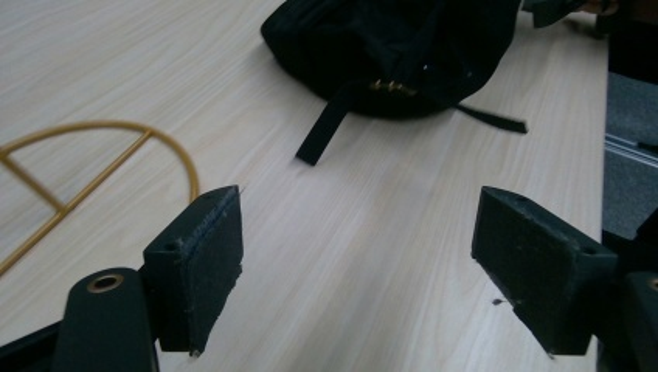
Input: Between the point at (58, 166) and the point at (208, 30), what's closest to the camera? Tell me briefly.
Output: Pretty sure it's the point at (58, 166).
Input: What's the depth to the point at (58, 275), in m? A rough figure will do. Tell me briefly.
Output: About 0.18 m from the camera.
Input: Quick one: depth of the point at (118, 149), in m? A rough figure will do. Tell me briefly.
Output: It's roughly 0.23 m from the lens.
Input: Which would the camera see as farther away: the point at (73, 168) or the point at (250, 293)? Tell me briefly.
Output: The point at (73, 168) is further.
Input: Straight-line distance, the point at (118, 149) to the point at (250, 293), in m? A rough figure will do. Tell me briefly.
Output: Close to 0.14 m.
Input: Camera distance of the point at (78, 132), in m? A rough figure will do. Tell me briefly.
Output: 0.24 m.
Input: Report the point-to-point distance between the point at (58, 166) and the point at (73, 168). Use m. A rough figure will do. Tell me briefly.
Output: It's about 0.01 m.
